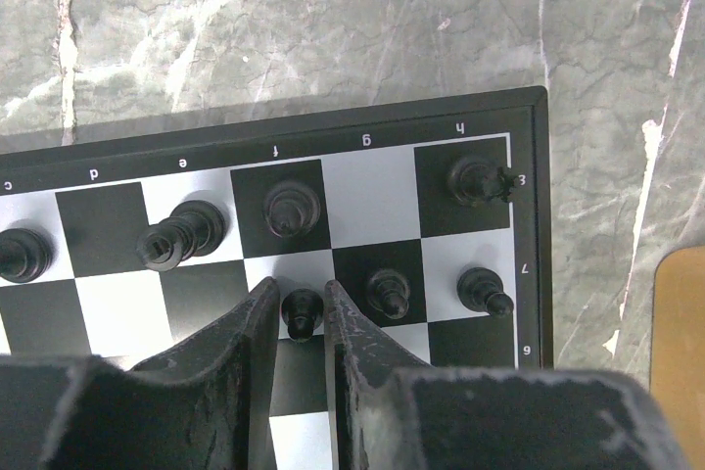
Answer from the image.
whats the distance to the pawn seen at 303,305 from the gripper fingers
[centimetres]
0.7 cm
